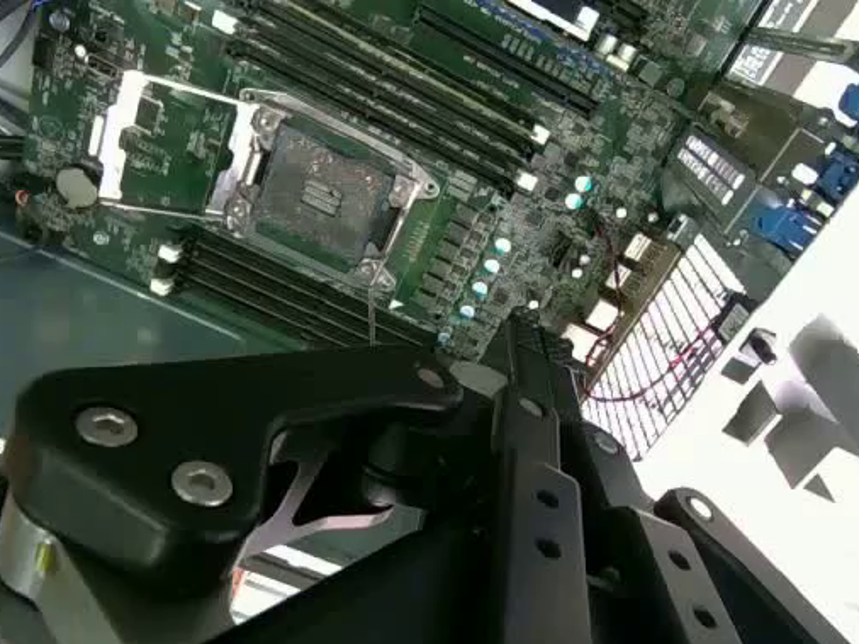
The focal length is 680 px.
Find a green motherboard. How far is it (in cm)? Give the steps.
Location: (294, 165)
Edge pixels: (33, 179), (659, 179)
Size in pixels = 659 - 33 = 626 px
Real size: about 31.5 cm
Depth = focal length * real size / size in pixels = 680 * 31.5 / 626 = 34.2 cm
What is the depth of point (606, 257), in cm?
34.6
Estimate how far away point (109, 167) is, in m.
0.29
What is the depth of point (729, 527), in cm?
11.6
